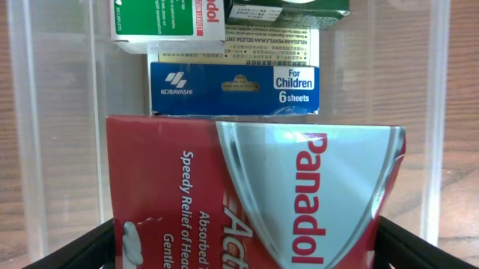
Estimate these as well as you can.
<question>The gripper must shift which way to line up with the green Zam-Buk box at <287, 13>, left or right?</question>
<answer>right</answer>
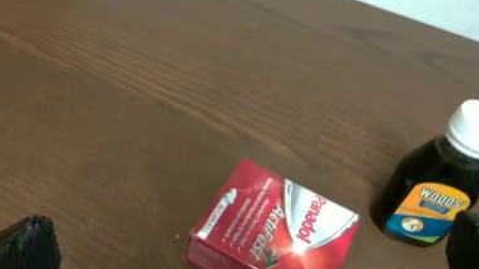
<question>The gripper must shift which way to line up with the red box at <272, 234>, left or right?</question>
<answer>right</answer>
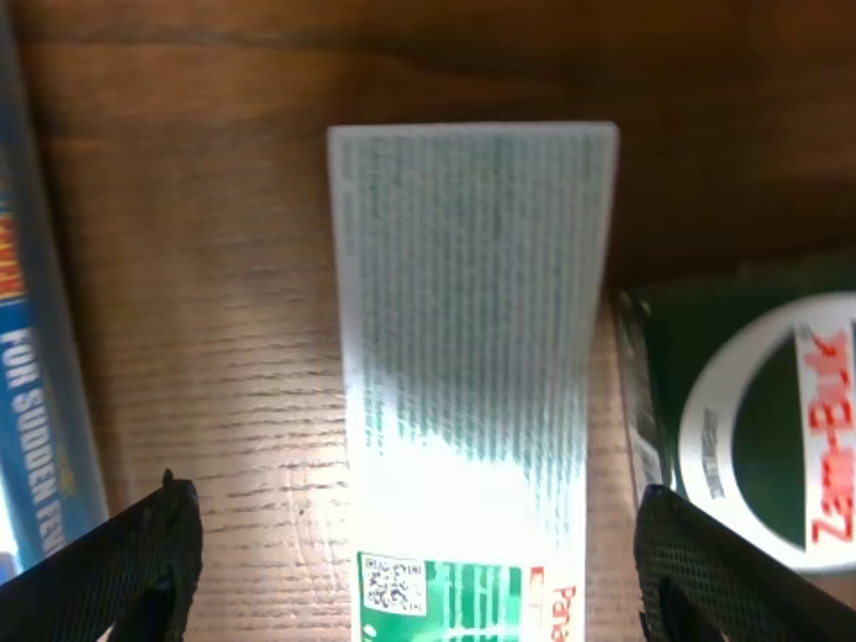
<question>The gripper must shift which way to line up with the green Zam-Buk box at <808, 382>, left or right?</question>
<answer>right</answer>
